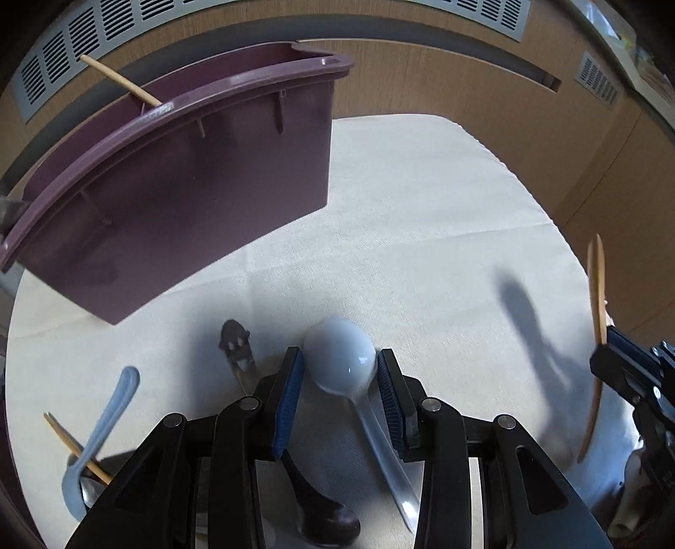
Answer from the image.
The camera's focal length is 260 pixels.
| farther of the white plastic spoon at pixel column 341, row 359 and the surface at column 449, row 183 | the surface at column 449, row 183 |
| measured distance the surface at column 308, row 324 to the purple utensil holder at pixel column 177, row 181 | 9.7 centimetres |
| measured depth of the surface at column 362, row 142 | 21.8 centimetres |
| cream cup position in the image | cream cup not found |
